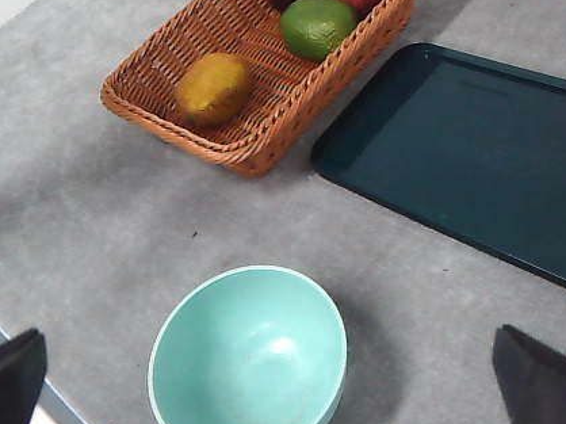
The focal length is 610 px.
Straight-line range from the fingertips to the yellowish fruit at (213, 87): 0.41 m.
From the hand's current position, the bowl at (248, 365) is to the left.
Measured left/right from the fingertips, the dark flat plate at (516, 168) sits 0.18 m right.
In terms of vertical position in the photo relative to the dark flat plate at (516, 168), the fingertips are further down.
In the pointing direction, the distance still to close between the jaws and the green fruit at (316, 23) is 0.44 m.
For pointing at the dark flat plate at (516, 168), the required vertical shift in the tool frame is down.
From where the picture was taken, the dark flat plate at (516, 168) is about 0.44 m away.
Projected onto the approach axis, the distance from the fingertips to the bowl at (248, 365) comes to 0.23 m.
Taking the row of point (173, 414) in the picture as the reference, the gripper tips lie above it.
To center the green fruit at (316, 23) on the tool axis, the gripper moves 0.04 m right and 0.02 m up.
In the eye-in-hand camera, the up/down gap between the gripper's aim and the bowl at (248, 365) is 0.17 m down.
